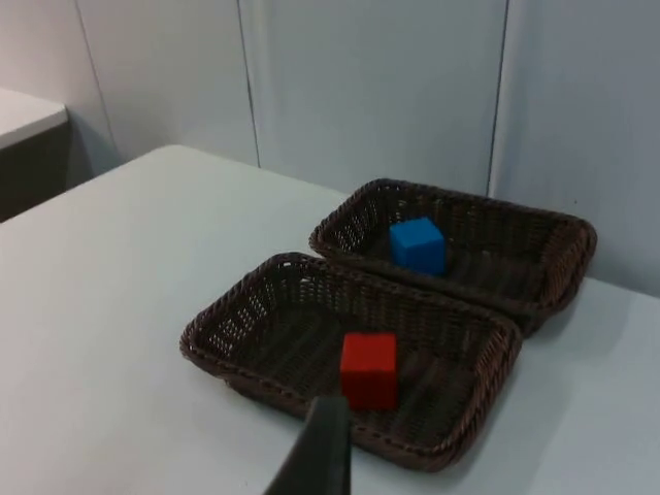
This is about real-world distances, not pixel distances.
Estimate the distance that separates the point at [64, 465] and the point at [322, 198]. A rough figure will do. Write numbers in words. Five hundred twenty-seven millimetres.
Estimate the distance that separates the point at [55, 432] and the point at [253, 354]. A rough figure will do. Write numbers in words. One hundred ninety-nine millimetres.
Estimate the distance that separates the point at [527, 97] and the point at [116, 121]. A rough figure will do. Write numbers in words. Eight hundred seventeen millimetres.
